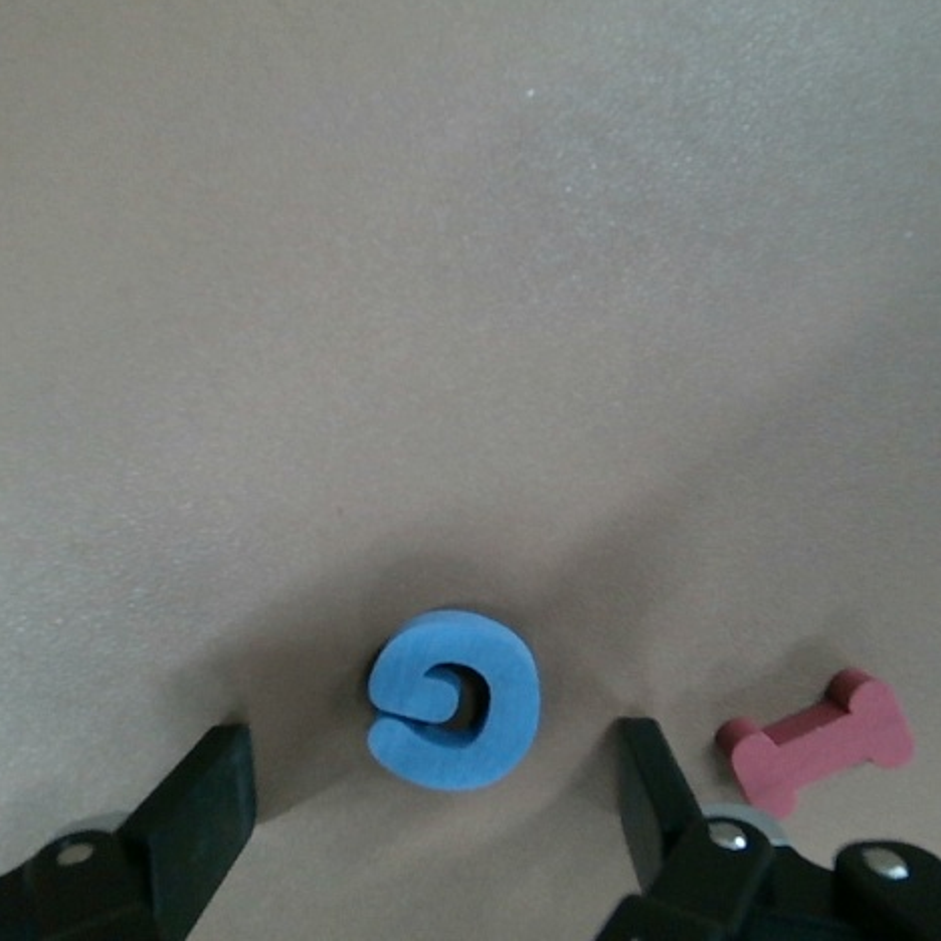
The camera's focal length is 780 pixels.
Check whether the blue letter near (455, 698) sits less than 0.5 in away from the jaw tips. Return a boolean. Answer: false
